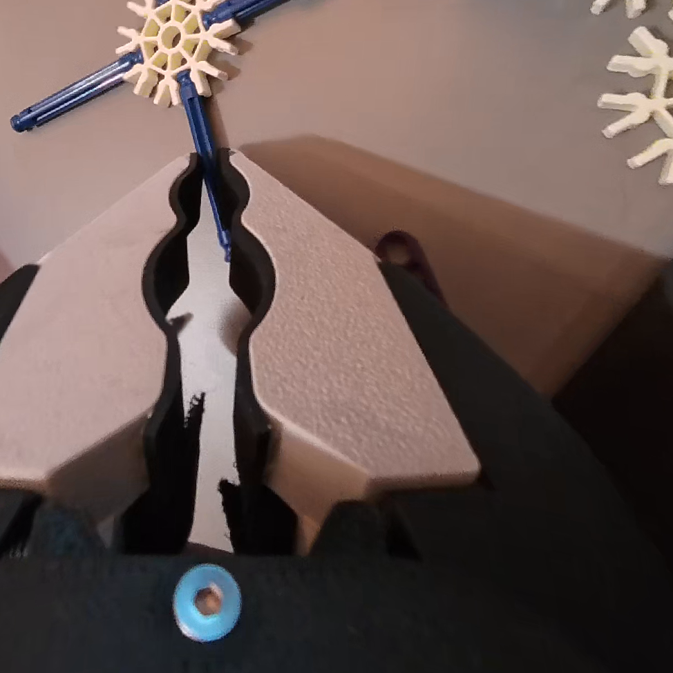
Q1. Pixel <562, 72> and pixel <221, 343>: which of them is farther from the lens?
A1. pixel <221, 343>

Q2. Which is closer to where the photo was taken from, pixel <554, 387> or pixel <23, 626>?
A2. pixel <23, 626>

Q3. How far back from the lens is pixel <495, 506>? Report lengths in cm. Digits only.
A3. 7.1

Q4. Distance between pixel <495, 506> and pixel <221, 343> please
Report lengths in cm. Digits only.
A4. 10.0

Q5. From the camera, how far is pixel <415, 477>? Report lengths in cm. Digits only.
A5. 7.2

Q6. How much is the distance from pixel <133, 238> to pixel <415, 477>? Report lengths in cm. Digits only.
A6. 5.9

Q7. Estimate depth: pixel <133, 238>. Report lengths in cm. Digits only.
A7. 9.4

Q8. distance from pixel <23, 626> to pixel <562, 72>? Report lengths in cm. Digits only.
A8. 13.6

